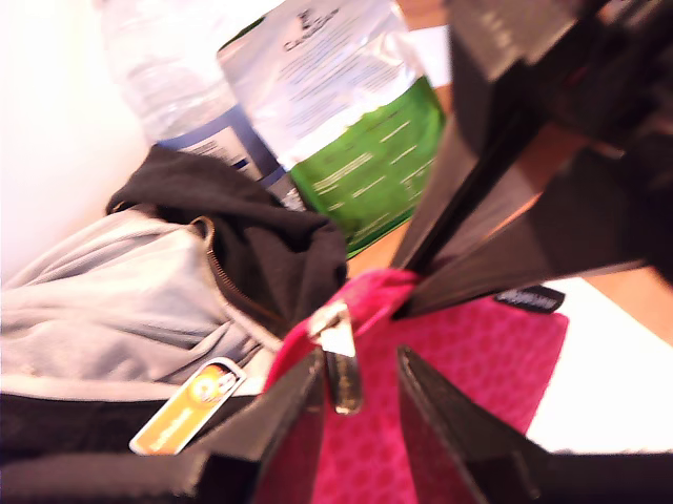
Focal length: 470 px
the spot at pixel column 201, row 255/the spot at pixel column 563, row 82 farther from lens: The spot at pixel column 201, row 255
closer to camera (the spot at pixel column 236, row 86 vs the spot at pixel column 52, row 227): The spot at pixel column 236, row 86
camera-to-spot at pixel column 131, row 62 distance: 50.0 centimeters
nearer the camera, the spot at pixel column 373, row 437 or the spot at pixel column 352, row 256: The spot at pixel column 373, row 437
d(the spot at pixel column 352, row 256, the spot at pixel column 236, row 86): 21.0 centimeters
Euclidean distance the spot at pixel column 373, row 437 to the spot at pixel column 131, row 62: 49.8 centimeters
